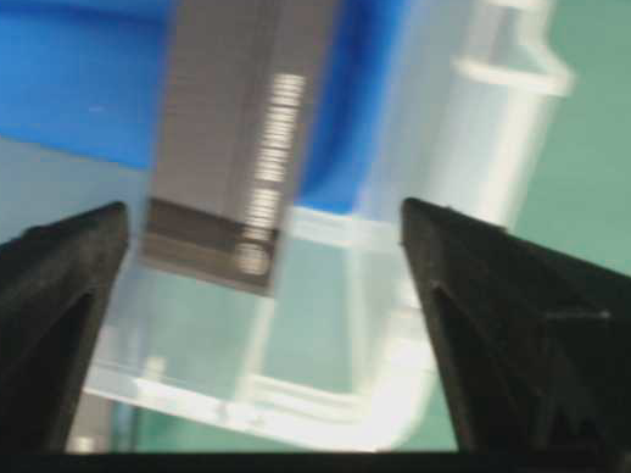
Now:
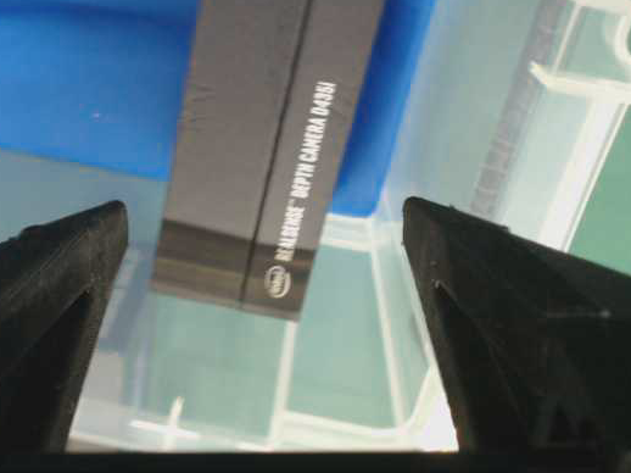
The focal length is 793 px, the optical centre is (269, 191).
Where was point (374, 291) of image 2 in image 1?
[348, 278]
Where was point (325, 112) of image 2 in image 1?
[296, 103]
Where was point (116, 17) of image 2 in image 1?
[115, 25]
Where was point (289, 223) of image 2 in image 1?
[259, 204]
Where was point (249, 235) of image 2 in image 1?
[224, 215]
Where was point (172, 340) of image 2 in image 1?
[155, 313]
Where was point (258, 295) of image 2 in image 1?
[232, 270]
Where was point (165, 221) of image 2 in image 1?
[151, 199]
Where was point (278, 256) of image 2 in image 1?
[250, 234]
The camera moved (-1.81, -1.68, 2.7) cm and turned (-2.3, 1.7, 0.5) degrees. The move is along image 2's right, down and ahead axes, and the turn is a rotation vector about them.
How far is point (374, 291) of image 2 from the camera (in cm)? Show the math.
Same point in image 1: (348, 278)
Lens distortion: small
With the camera's turn undone = (348, 278) rotated by (2.3, -1.7, -0.5) degrees = (325, 245)
Parallax in x = 325 - 374 = -49 px
Pixels from centre = 325 - 269 = 56 px
Depth = (focal length · move right - pixels from centre · move ahead) / parallax = (793 · (-1.81) - 56 · 2.7) / (-49) = (-1435.33 - 151.2) / (-49) = -1586.53 / (-49) = 32.4 cm
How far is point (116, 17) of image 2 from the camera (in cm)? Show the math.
Same point in image 1: (115, 25)
Lens distortion: small
With the camera's turn undone = (115, 25) rotated by (2.3, -1.7, -0.5) degrees = (87, -8)
Parallax in x = 87 - 116 = -29 px
Pixels from centre = 87 - 269 = -182 px
Depth = (focal length · move right - pixels from centre · move ahead) / parallax = (793 · (-1.81) - (-182) · 2.7) / (-29) = (-1435.33 - (-491.4)) / (-29) = -943.93 / (-29) = 32.5 cm
